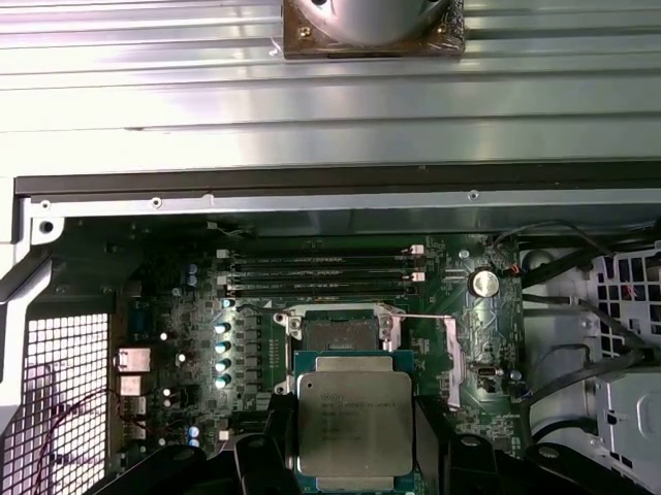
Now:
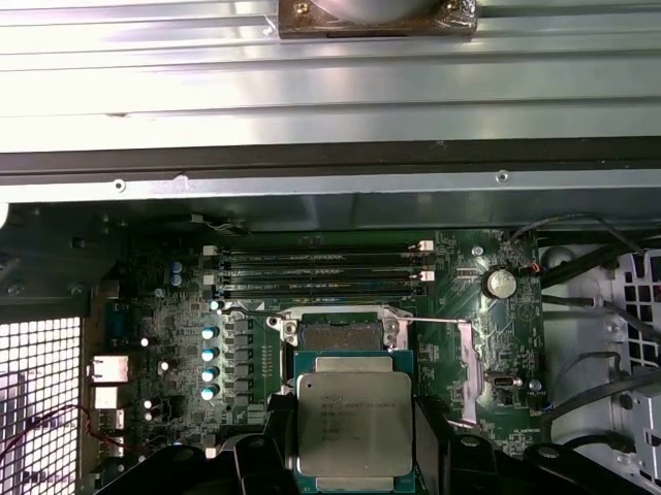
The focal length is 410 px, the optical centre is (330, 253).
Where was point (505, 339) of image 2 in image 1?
[489, 334]
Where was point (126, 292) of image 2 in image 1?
[146, 291]
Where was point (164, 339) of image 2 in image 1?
[181, 334]
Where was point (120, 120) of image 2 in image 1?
[137, 133]
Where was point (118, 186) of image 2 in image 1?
[155, 203]
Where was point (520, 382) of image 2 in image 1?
[501, 372]
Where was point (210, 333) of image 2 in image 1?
[222, 328]
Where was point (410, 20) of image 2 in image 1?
[403, 43]
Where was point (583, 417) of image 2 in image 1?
[559, 404]
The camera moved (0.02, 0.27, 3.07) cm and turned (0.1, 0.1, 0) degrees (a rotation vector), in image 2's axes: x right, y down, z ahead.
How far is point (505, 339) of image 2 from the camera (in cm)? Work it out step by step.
Match in image 1: (489, 334)
Lens distortion: small
Without the rotation = (489, 334) rotated by (-0.1, -0.1, 0) degrees = (488, 335)
Parallax in x = 488 - 505 = -17 px
Pixels from centre = 488 - 330 = 158 px
Depth = (focal length * move right - pixels from centre * move ahead) / parallax = (410 * 0.02 - 158 * 3.07) / (-17) = (8.2 - 485.06) / (-17) = -476.86 / (-17) = 28.1 cm
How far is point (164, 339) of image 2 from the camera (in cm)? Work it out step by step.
Match in image 1: (181, 334)
Lens distortion: small
Without the rotation = (181, 334) rotated by (-0.1, -0.1, 0) degrees = (180, 335)
Parallax in x = 180 - 164 = 16 px
Pixels from centre = 180 - 330 = -150 px
Depth = (focal length * move right - pixels from centre * move ahead) / parallax = (410 * 0.02 - (-150) * 3.07) / 16 = (8.2 - (-460.5)) / 16 = 468.7 / 16 = 29.3 cm
